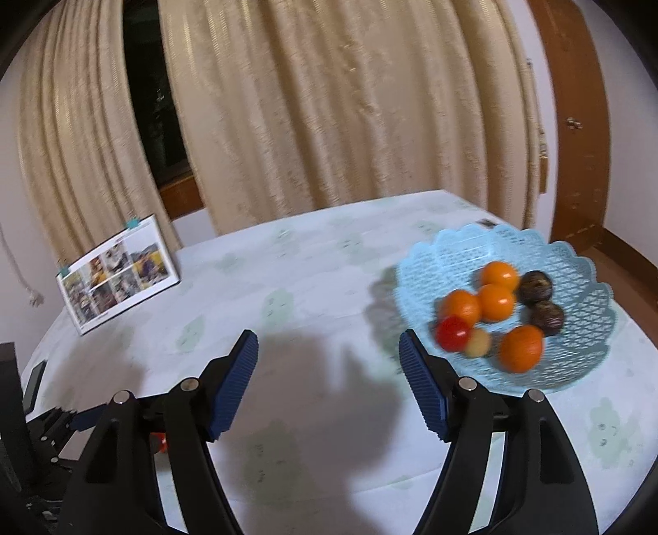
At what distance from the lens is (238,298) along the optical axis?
1.109 feet

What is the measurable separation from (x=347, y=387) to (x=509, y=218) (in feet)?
3.007

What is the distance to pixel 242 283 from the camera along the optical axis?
1.216 ft

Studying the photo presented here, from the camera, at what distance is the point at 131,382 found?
226 mm

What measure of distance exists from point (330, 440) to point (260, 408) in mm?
68

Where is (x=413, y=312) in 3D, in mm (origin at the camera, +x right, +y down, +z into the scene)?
(67, 33, 186)

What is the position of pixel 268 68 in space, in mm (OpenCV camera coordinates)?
(-167, -578, 542)

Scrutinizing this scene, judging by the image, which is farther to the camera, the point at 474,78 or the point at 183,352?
the point at 474,78

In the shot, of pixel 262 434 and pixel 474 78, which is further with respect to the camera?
pixel 474 78

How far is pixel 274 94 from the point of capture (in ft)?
1.929

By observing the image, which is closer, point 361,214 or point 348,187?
point 361,214

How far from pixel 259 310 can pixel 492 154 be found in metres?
0.889

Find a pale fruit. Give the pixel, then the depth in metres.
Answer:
(478, 343), 0.167 metres

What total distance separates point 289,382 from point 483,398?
177 mm

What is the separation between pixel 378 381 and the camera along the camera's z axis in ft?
0.620

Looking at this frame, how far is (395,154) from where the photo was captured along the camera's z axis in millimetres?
728

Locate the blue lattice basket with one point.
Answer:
(575, 371)

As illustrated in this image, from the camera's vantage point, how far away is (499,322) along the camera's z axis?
7.71 inches

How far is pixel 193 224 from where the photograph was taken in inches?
30.25
